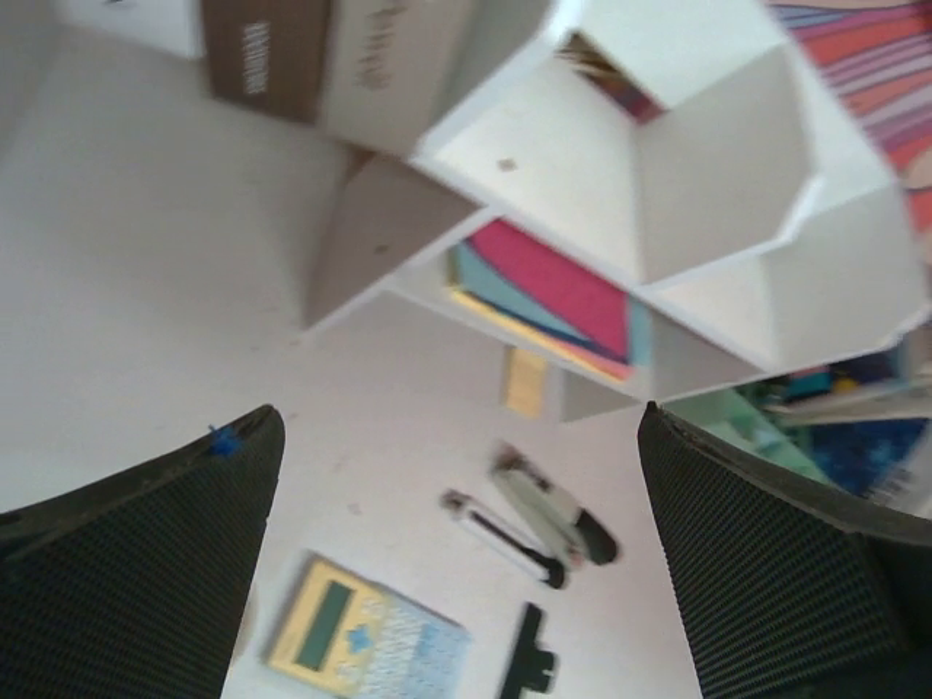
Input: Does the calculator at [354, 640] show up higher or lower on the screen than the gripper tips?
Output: Lower
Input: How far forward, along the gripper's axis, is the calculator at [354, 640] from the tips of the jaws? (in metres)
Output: 0.024 m
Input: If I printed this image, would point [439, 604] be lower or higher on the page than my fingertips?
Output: Lower
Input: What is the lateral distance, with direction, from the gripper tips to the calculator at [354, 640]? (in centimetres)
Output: Left 8.2 cm
